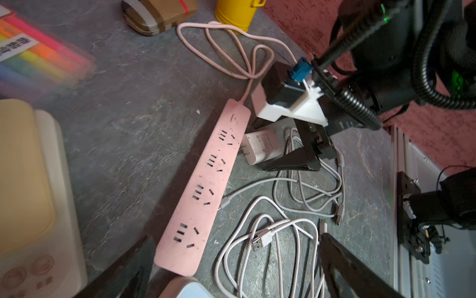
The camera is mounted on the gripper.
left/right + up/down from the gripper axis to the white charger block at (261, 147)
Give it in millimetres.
right 41 / down 31

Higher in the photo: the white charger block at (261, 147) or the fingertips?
the white charger block at (261, 147)

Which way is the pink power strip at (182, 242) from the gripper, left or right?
left

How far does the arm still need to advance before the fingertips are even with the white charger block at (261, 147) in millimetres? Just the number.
175

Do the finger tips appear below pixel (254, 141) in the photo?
yes

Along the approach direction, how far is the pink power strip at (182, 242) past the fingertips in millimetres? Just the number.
49

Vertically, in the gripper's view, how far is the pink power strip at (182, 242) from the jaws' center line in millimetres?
down 69

